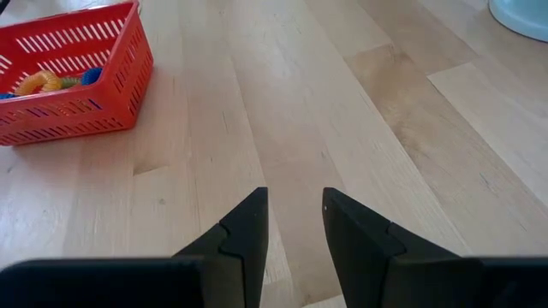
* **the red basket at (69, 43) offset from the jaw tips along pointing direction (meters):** 0.188
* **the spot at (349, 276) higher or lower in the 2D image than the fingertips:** lower
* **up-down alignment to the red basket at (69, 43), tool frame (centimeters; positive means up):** 6.2
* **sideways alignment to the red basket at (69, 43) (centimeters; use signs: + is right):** -20.6
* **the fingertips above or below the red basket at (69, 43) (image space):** below
